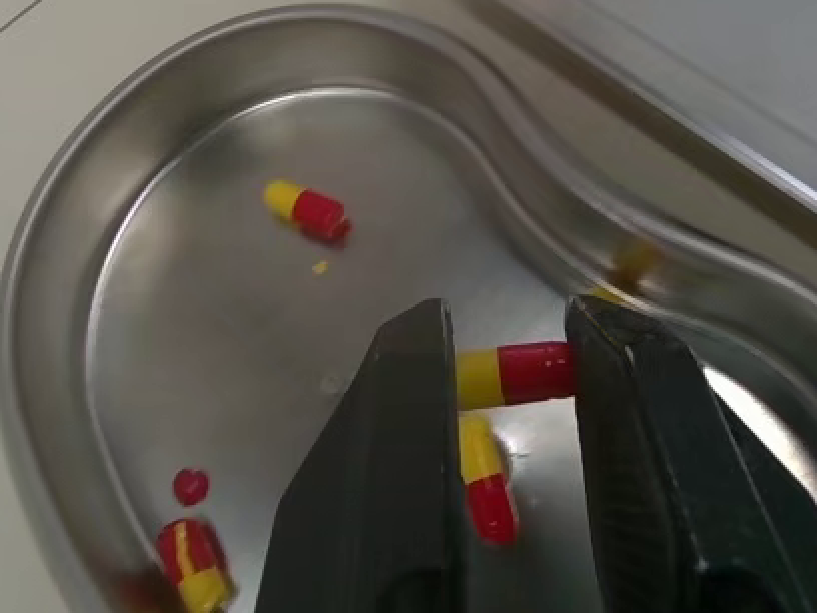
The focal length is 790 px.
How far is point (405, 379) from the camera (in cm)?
8.0
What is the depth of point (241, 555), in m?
0.142
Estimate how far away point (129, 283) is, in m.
0.166
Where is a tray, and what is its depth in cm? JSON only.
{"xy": [171, 329], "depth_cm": 16.2}
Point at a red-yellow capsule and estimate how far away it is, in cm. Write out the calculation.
Pixel: (309, 209)
Endpoints: (265, 189), (349, 231)
Size in pixels = sqrt((349 - 265)**2 + (231 - 189)**2) = 94 px
Actual size ~ 2.0 cm
Distance = focal length * actual size / size in pixels = 790 * 2.0 / 94 = 16.8 cm
